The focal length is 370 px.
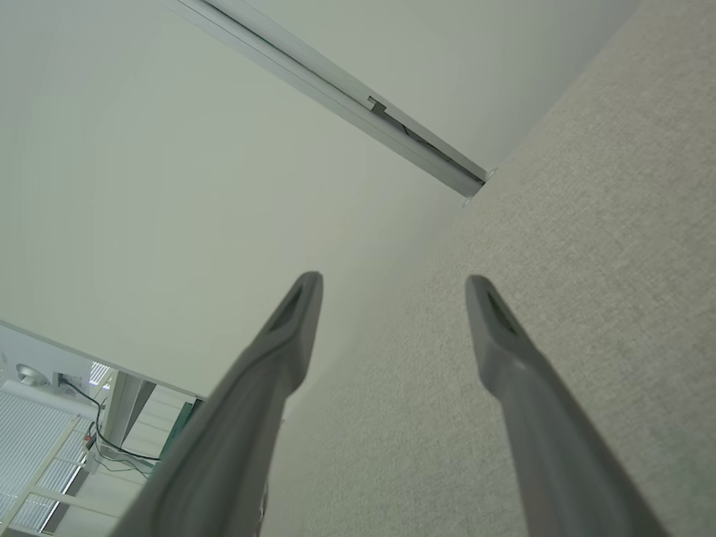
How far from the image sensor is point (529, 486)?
2.42 inches

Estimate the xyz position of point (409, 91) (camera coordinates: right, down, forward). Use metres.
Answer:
(0.084, -0.293, 0.590)

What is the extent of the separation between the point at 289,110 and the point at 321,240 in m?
0.263

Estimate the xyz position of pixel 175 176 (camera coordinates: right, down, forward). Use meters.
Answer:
(-0.347, -0.177, 0.732)

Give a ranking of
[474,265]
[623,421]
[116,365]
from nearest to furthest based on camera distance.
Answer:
[623,421], [474,265], [116,365]

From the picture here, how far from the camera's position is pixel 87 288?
0.937m

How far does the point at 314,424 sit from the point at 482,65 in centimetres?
59.0

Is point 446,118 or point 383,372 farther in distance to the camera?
point 446,118

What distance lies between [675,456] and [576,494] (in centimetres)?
11.9

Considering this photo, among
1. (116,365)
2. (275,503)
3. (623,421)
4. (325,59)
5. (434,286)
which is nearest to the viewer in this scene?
(623,421)

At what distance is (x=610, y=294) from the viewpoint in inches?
6.86

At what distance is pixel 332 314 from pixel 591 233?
29.34 inches

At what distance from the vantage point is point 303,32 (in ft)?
1.830

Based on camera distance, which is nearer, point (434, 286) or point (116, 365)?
point (434, 286)

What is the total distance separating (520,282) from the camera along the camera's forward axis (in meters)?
0.240

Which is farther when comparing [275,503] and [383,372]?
[275,503]

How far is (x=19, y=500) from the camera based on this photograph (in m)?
2.262

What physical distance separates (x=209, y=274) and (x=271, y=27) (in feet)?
1.748

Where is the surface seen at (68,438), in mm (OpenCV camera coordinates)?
(-1960, 1157, 2615)

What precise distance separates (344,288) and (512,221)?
1.954 feet

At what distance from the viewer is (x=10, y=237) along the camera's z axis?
870 millimetres

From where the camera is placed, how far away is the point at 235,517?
57 millimetres

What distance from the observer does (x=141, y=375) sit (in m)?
1.133
